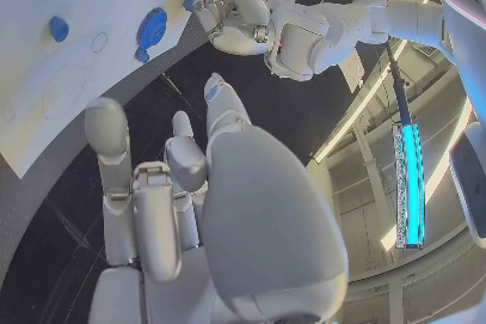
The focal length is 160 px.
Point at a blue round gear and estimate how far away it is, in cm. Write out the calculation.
Pixel: (151, 26)
Edge pixels: (142, 48), (162, 9)
Size in the image = √((162 - 142)² + (48 - 9)²) = 44 px
Physical size ≈ 6.0 cm
Depth = focal length × physical size / size in the image = 160 × 6.0 / 44 = 21.8 cm
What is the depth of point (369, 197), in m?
2.18
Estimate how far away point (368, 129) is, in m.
2.74
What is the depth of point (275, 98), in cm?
109.8
